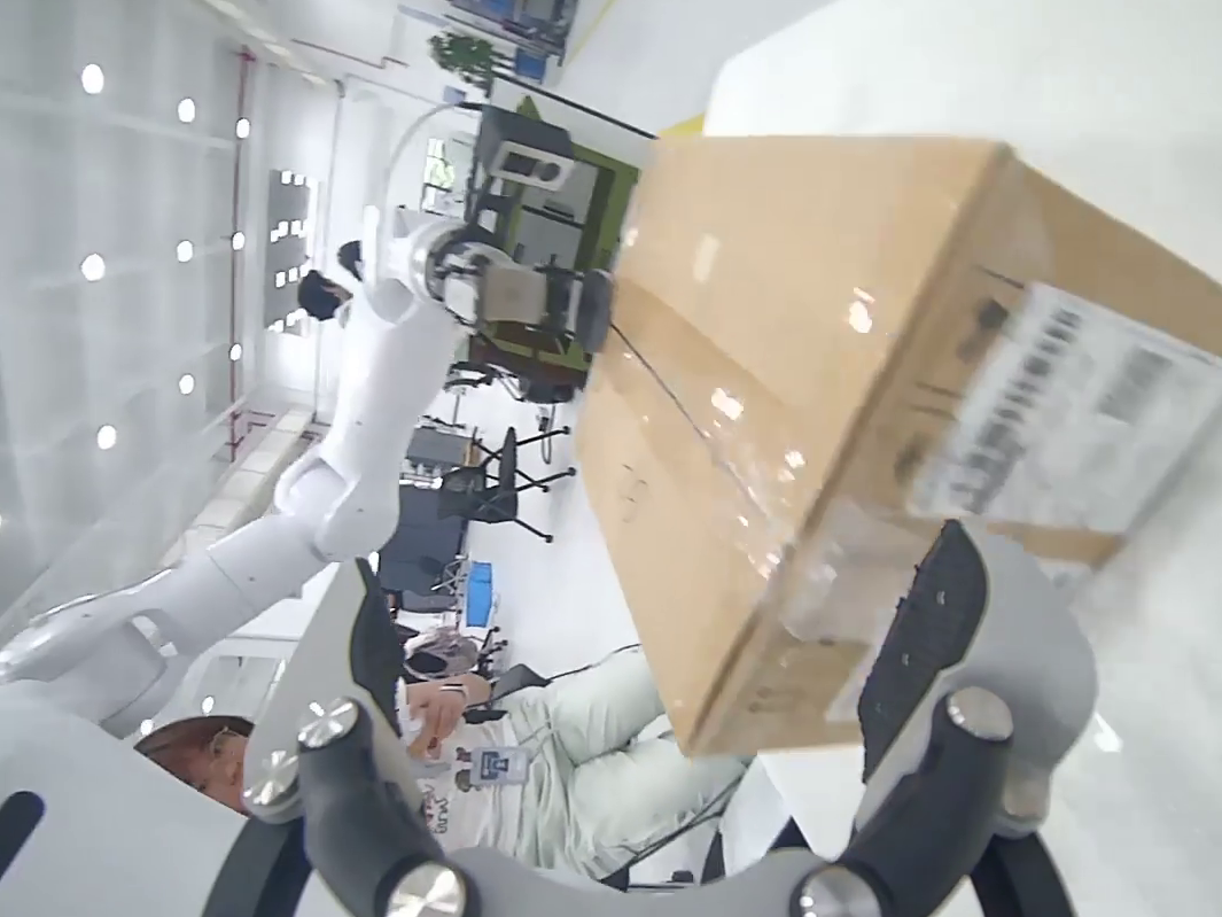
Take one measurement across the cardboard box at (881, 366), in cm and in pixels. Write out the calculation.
Actual size ≈ 23.2 cm
Edge pixels: (661, 693), (1020, 161)
Size in the image = √((1020 - 661)² + (693 - 161)²) = 642 px
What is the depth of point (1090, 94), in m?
0.241
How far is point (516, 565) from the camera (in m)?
4.053
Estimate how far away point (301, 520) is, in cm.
60.1
